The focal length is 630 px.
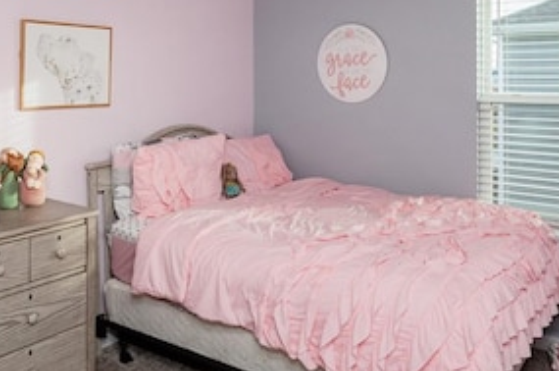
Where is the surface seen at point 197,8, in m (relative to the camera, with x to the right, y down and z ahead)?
(-0.54, -1.16, 4.03)

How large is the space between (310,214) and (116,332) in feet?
3.92

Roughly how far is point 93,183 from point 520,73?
247cm

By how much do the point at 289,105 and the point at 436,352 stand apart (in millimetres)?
2516

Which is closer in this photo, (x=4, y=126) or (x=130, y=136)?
(x=4, y=126)

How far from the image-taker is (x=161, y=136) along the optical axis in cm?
383

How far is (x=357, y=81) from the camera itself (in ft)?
13.5

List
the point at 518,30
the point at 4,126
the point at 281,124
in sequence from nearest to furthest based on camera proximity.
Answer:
1. the point at 4,126
2. the point at 518,30
3. the point at 281,124

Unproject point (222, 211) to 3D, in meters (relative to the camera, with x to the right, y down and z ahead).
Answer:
(-0.30, 0.12, 3.29)

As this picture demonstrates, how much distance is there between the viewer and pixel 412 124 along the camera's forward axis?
12.9ft

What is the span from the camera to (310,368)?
101 inches

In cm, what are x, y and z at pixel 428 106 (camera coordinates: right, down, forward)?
(90, -49, 385)

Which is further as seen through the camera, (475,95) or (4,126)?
(475,95)

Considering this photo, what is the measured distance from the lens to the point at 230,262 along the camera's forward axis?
9.22 ft

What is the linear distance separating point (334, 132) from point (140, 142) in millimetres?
1317

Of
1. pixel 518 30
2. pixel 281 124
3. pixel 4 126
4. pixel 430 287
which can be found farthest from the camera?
pixel 281 124

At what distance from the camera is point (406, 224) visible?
10.0 feet

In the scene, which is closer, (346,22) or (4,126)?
(4,126)

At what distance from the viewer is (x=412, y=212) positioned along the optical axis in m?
3.28

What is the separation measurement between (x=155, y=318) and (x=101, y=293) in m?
0.50

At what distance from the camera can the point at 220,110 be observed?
14.2 feet

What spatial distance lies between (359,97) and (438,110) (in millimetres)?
539

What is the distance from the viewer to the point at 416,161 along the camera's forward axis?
395cm
